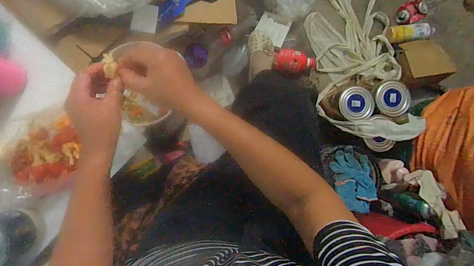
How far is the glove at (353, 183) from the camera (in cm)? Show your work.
Endpoints: (346, 146), (364, 213)
Physical size ≈ 23.4 cm
Size in pixels = √((364 - 346)² + (213 - 146)²) = 69 px
Focal length ≈ 250 px
Distance from the camera = focal length · physical size / size in pixels = 250 · 23.4 / 69 = 84.8 cm
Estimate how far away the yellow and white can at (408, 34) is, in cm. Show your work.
Endpoints: (386, 35), (435, 30)
Physical size ≈ 19.7 cm
Size in pixels = √((435 - 386)² + (35 - 30)²) = 49 px
Distance from the camera = focal length · physical size / size in pixels = 250 · 19.7 / 49 = 100.5 cm
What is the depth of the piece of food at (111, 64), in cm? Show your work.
Endpoints: (109, 53), (111, 79)
Physical size ≈ 3.5 cm
Size in pixels = √((111 - 109)² + (79 - 53)²) = 26 px
Distance from the camera = focal length · physical size / size in pixels = 250 · 3.5 / 26 = 33.7 cm
